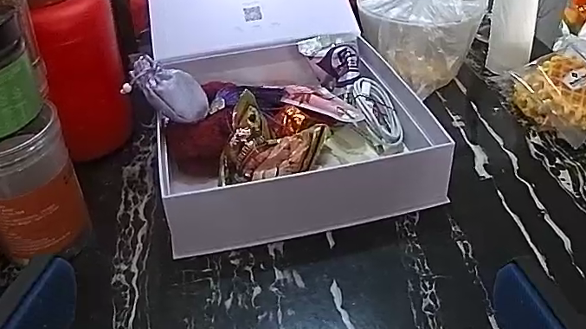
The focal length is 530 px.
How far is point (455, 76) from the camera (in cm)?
59.9
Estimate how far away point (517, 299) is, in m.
0.098
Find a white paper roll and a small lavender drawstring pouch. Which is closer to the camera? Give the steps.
White paper roll: at (511, 17), depth ≈ 55.6 cm
Small lavender drawstring pouch: at (169, 90), depth ≈ 43.6 cm
Comparison: 43.6 < 55.6
Closer: small lavender drawstring pouch
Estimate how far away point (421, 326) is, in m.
0.313
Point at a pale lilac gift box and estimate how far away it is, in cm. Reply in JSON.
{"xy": [308, 203], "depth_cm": 38.1}
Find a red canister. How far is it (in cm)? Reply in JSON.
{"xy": [83, 74], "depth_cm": 45.2}
